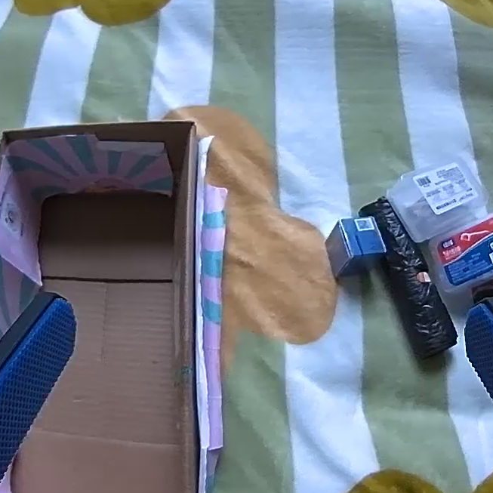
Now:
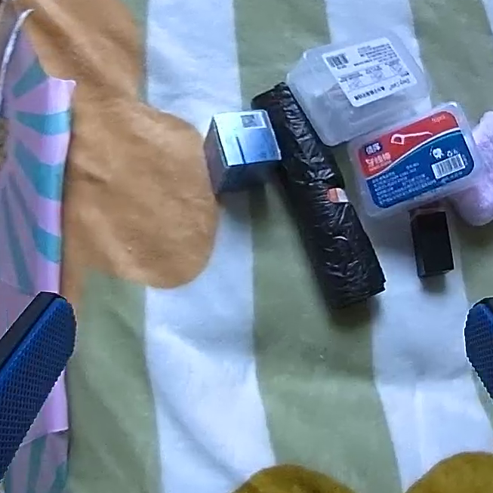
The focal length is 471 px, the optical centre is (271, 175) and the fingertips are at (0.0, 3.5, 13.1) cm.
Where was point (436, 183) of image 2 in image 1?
[492, 266]
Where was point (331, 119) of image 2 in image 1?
[419, 223]
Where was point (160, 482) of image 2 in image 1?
[292, 487]
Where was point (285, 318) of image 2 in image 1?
[385, 366]
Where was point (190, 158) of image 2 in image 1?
[316, 251]
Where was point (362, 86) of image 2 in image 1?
[440, 199]
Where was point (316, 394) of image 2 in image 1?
[408, 421]
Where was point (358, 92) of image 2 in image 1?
[438, 204]
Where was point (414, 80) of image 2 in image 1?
[475, 193]
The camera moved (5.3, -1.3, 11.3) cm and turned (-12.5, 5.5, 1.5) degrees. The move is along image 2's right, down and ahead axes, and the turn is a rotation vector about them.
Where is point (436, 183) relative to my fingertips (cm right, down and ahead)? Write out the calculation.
Same point in image 1: (492, 266)
Lens distortion: too large to triangulate
Depth by eye ≈ 25.9 cm
Right of the camera ≈ 9.5 cm
Down from the camera ≈ 0.5 cm
Offset = (right, down, depth) − fingertips = (9.5, 0.5, 25.9) − (0.0, 3.5, 13.1) = (9.5, -3.0, 12.8) cm
Would the fingertips close on that exact spot? no
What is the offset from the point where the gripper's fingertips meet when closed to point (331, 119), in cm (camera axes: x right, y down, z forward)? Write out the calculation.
Same point in image 1: (419, 223)
Lens distortion: too large to triangulate
Depth by eye ≈ 28.3 cm
Right of the camera = (x − centre x) × depth ÷ focal length = (331 − 271) × 28.3 ÷ 471 = 3.6 cm
Down from the camera = (y − centre y) × depth ÷ focal length = (119 − 175) × 28.3 ÷ 471 = -3.4 cm
Offset = (right, down, depth) − fingertips = (3.6, -3.4, 28.3) − (0.0, 3.5, 13.1) = (3.6, -6.9, 15.2) cm
Would the fingertips close on that exact spot? no
